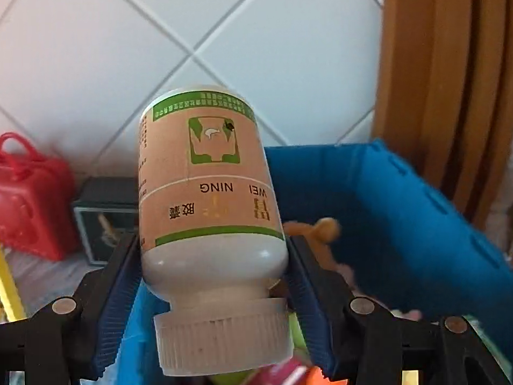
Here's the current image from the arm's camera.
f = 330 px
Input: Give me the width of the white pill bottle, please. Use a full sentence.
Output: A gripper closing on the white pill bottle needs an opening of about 4.4 cm.
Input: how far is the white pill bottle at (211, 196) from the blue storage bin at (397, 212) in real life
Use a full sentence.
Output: The blue storage bin and the white pill bottle sit about 49.5 cm from each other.
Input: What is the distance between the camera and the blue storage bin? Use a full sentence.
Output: The depth at the blue storage bin is 47.7 cm.
